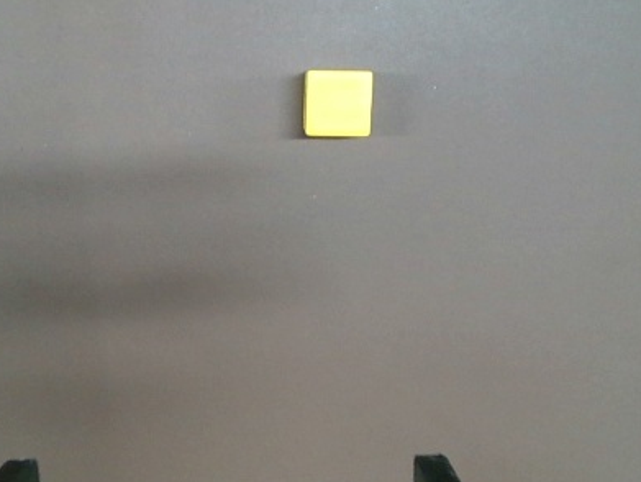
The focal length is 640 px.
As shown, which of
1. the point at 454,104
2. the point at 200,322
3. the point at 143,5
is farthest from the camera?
the point at 200,322

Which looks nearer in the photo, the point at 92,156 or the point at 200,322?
the point at 92,156

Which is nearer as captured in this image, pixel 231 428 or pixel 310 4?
pixel 310 4

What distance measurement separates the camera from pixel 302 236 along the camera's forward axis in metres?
0.563

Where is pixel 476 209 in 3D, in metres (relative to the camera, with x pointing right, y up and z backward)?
(0.135, 0.028, -0.567)

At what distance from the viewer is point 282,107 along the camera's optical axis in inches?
21.06

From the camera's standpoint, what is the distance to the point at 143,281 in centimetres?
56.5

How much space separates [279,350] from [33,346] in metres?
0.231

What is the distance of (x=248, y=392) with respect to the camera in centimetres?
59.8

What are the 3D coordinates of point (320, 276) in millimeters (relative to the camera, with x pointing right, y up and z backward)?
(-1, -32, -574)

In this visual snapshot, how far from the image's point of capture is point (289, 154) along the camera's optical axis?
0.545 meters

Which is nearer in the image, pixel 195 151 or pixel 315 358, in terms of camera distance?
pixel 195 151

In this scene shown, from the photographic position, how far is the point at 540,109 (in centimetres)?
54.8

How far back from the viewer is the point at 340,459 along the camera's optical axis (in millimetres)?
622

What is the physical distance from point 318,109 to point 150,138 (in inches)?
5.80

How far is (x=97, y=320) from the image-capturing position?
22.51 inches

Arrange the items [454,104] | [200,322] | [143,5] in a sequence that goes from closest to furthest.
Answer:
1. [143,5]
2. [454,104]
3. [200,322]

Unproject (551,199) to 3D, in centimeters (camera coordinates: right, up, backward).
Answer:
(20.0, 3.6, -56.8)

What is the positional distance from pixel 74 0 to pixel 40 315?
28.0 cm

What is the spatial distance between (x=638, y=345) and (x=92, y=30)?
56.1 centimetres

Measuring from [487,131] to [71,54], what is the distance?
14.03 inches

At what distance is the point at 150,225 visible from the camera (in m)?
0.552

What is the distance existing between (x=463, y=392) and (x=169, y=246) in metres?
0.306
